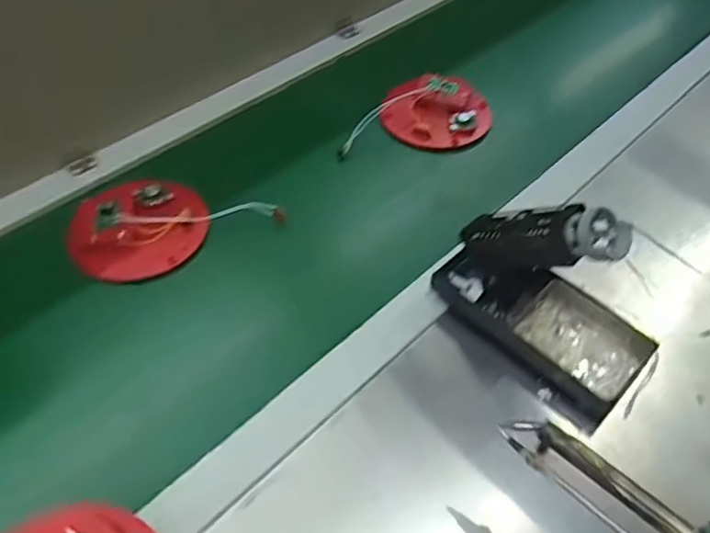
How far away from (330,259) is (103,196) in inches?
8.99

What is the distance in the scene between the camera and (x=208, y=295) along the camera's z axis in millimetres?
614

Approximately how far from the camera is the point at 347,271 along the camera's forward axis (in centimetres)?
62.3

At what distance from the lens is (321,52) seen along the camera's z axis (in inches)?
30.80

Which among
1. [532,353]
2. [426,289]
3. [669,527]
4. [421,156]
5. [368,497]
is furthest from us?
[368,497]

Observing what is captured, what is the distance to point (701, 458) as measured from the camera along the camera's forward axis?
0.438 meters

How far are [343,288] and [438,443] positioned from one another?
22.0cm

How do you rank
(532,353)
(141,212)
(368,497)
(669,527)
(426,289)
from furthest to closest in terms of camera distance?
1. (368,497)
2. (141,212)
3. (426,289)
4. (532,353)
5. (669,527)

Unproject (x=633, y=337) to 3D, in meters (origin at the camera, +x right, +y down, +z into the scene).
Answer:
(0.221, 0.056, 0.472)

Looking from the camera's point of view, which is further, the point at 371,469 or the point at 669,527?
the point at 371,469

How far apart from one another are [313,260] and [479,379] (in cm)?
22.1

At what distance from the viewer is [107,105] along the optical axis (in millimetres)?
639

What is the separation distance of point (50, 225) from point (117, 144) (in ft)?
0.377

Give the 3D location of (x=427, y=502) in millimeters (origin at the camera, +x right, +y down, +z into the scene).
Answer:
(84, 272, 688)

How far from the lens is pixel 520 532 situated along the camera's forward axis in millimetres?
655

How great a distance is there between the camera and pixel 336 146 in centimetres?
65.6

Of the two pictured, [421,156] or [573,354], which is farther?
[421,156]

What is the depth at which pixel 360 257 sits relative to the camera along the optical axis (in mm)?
624

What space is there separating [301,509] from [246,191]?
0.386m

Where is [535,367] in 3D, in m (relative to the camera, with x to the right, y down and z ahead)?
(0.139, 0.077, 0.457)

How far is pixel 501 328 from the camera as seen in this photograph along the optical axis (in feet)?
1.522

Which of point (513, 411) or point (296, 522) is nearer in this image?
point (513, 411)

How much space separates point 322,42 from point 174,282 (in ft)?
1.283
